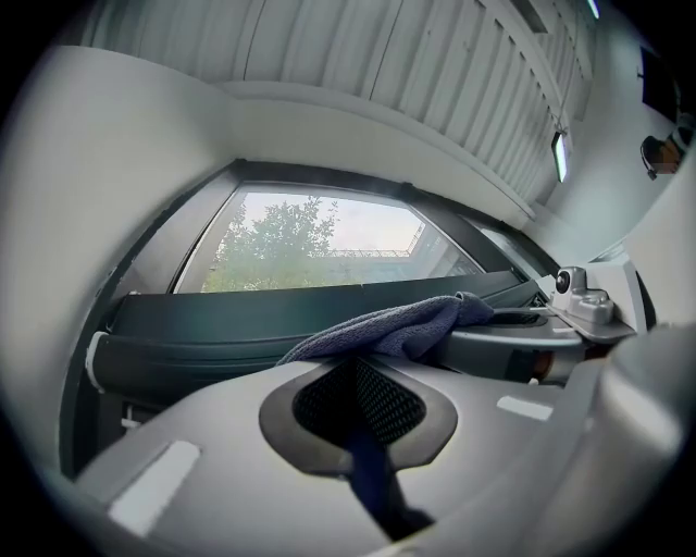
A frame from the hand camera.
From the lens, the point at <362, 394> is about 0.090 m away.
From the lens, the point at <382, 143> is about 0.726 m away.
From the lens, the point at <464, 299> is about 0.112 m away.
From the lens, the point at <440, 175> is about 0.954 m away.
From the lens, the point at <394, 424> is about 0.065 m away.
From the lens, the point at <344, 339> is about 0.096 m away.
